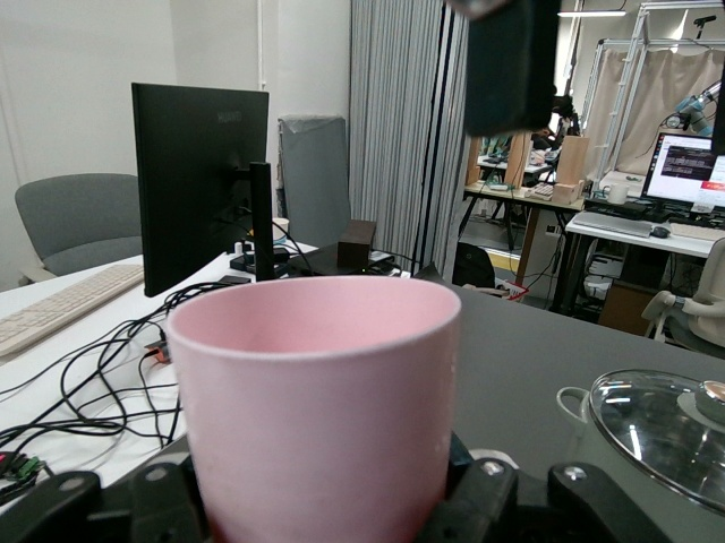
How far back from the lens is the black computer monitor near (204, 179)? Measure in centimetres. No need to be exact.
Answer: Looks like 79 centimetres.
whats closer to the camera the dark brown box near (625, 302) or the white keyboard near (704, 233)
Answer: The closer one is the white keyboard.
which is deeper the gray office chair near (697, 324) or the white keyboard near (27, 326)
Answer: That's the gray office chair.
